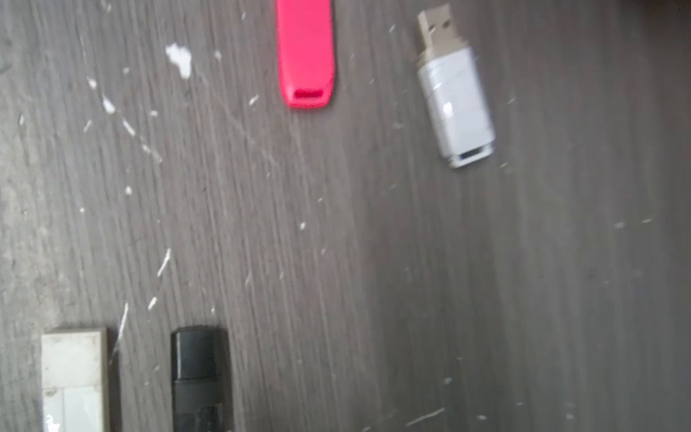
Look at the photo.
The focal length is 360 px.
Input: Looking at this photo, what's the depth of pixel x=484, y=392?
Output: 15.1 cm
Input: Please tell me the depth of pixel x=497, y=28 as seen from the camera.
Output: 16.2 cm
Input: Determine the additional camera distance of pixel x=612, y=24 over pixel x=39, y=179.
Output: 8.3 cm
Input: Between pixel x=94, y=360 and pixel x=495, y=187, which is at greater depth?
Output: pixel x=495, y=187
